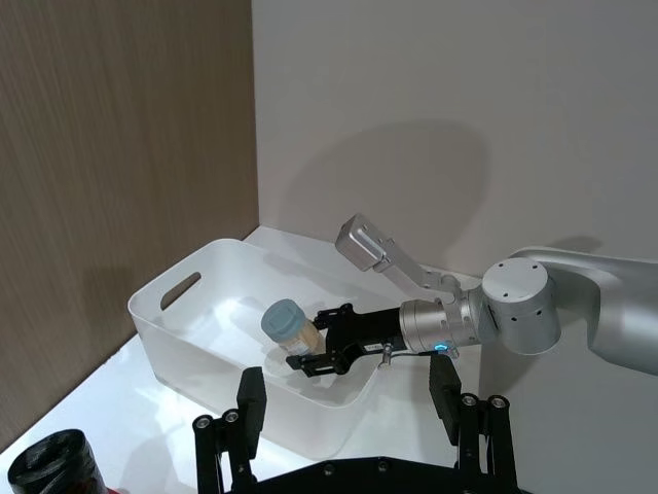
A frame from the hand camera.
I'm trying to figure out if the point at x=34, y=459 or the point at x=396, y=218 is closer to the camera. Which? the point at x=34, y=459
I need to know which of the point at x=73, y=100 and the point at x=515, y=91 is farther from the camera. the point at x=515, y=91
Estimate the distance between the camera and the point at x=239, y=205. 0.822 m
